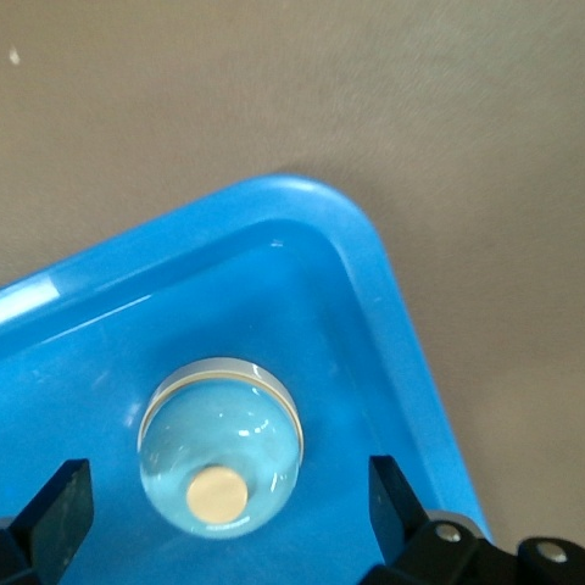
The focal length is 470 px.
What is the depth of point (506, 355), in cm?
19.6
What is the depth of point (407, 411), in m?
0.165
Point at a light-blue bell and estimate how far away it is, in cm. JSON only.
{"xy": [219, 444], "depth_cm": 15.7}
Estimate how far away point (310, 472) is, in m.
0.201
